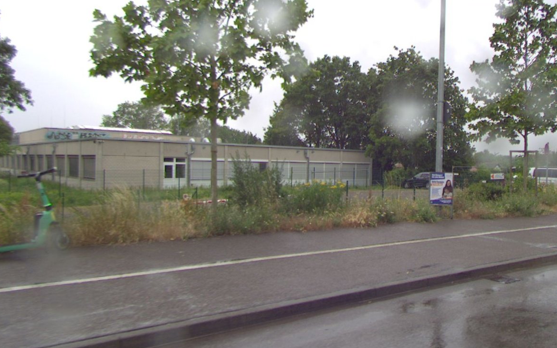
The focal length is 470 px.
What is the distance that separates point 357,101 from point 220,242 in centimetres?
5588

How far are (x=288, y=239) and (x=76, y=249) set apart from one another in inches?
134

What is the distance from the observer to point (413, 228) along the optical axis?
10.4 meters

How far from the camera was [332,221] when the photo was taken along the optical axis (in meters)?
10.5

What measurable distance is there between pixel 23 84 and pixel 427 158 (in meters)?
38.4

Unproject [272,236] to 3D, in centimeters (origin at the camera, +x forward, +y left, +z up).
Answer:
(901, 10, -114)

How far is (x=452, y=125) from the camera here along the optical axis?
51.5 meters

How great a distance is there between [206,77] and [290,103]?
55.7 metres

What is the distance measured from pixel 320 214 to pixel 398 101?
4419cm

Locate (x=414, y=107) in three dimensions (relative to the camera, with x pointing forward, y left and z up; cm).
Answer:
(5012, -1472, 699)

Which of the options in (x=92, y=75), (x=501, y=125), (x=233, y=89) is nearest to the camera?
(x=92, y=75)

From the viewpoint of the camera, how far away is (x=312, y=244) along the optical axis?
835cm

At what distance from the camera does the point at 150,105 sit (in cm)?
920

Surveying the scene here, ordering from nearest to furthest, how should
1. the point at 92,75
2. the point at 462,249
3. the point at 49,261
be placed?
the point at 49,261 → the point at 462,249 → the point at 92,75

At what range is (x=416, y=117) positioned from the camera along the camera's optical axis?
5007 cm

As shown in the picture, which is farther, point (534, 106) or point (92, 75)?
point (534, 106)

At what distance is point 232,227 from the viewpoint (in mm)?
9516

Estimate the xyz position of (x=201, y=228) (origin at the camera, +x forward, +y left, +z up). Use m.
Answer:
(9.07, 1.42, -0.98)

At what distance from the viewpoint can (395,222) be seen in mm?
11412

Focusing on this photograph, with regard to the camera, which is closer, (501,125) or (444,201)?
(444,201)

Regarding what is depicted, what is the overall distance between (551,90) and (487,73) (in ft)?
7.60

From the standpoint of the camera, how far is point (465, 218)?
12.4 meters

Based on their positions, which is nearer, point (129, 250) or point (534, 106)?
point (129, 250)
